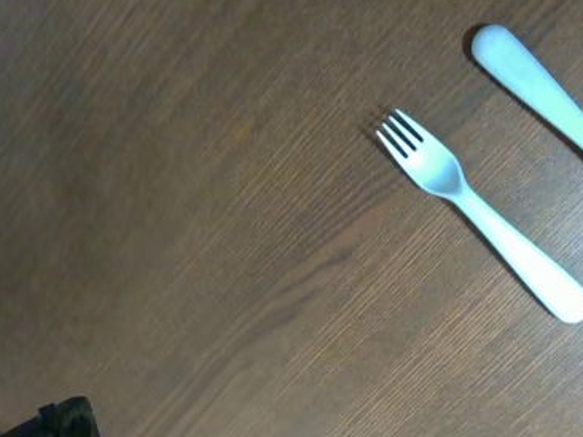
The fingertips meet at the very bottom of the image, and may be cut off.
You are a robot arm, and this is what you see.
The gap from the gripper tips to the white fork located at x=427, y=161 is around 0.22 m.
